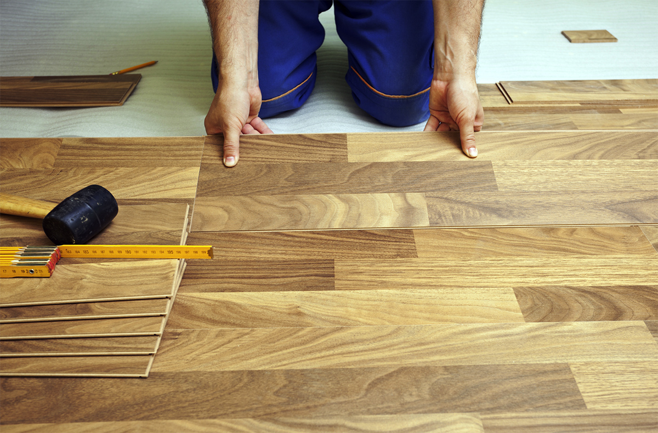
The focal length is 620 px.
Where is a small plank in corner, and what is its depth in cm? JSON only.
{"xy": [589, 36], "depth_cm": 131.8}
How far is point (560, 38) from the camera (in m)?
1.32
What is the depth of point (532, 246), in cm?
71.9
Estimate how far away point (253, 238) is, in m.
0.73
